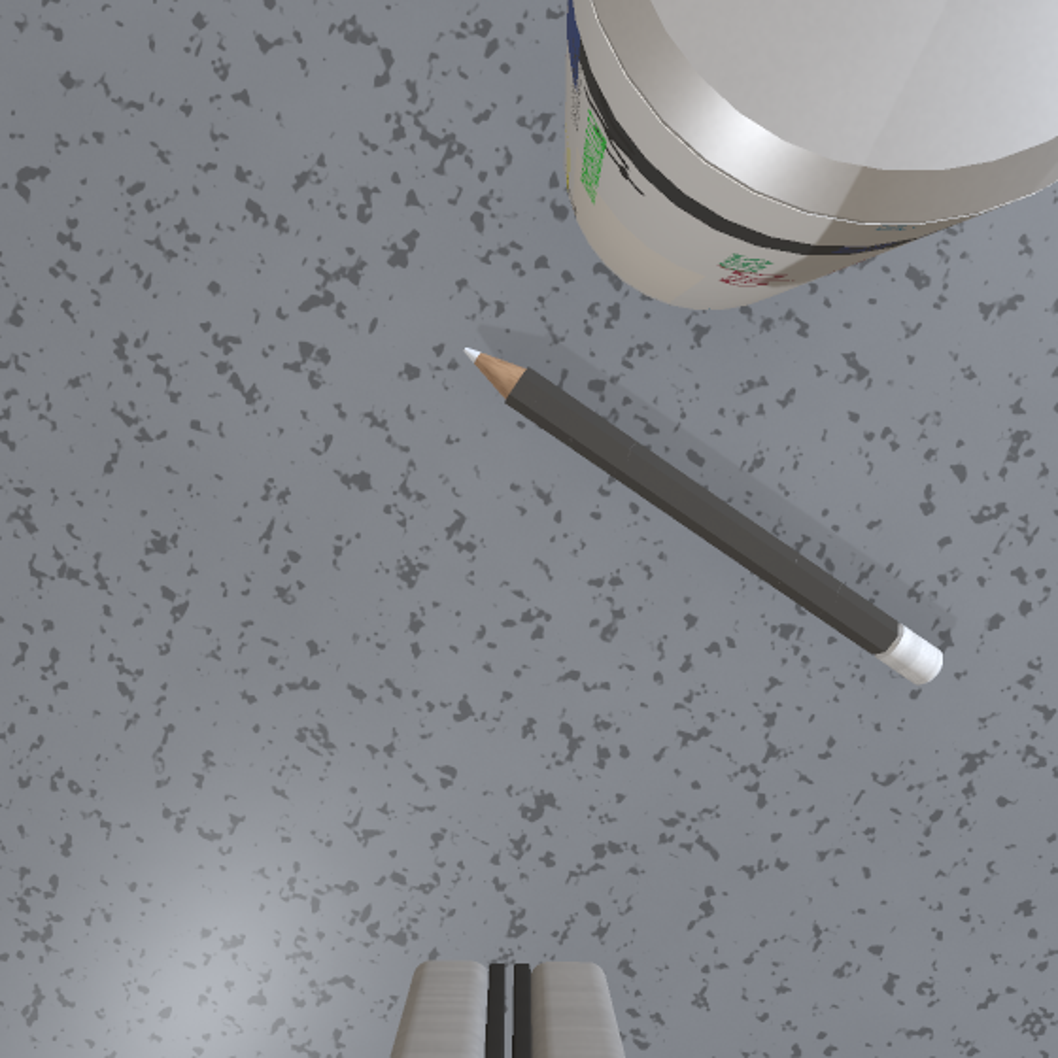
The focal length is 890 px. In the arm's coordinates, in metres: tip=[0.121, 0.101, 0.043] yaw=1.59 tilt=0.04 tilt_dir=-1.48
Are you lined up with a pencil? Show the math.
Pencil: pixel (711, 518)
Going straight down, the gripper lands at: (537, 648)
Error right in the picture ≈ 0.039 m
Error up in the picture ≈ 0.035 m
Picture right, in the arm's axes = (cos(yaw), sin(yaw)) = (cos(1.59), sin(1.59)) = (-0.019, 1.000)
Picture up, in the arm's axes = (-sin(yaw), cos(yaw)) = (-1.000, -0.019)
Move = error right × picture right + error up × picture up = 0.039 × (-0.019, 1.000) + 0.035 × (-1.000, -0.019) = (-0.036, 0.038) m
Target = tip + move = (0.121, 0.101) + (-0.036, 0.038) = (0.085, 0.139) m
Length of the move = √((-0.036)² + 0.038²) = 0.052 m
Lined up (within 0.02 m)? 0.052 ≥ 0.02, so no
